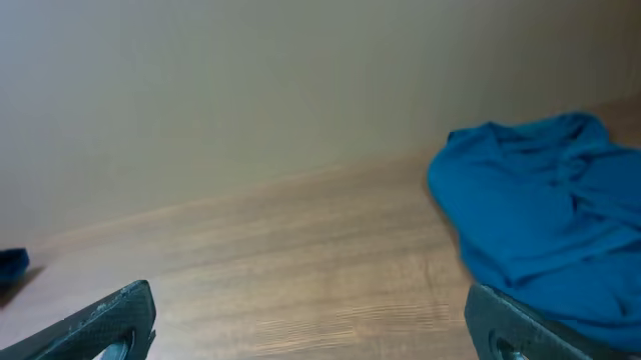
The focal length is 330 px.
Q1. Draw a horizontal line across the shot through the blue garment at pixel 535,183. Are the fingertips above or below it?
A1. The fingertips appear below the blue garment at pixel 535,183 in the shot.

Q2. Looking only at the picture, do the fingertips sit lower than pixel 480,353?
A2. No.

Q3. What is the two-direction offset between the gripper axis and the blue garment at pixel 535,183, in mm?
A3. You'd move 256 mm to the right and 92 mm down.

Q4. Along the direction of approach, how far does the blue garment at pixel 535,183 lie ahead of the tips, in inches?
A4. I'd say 10.8 in.

